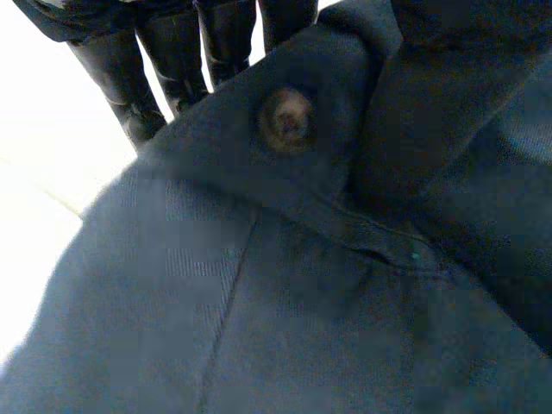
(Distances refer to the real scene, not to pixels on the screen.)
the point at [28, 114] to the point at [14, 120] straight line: 2.1 cm
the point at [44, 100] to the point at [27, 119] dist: 3.6 cm
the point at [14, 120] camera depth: 46.3 cm
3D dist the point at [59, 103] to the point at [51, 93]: 1.5 cm
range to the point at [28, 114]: 46.3 cm
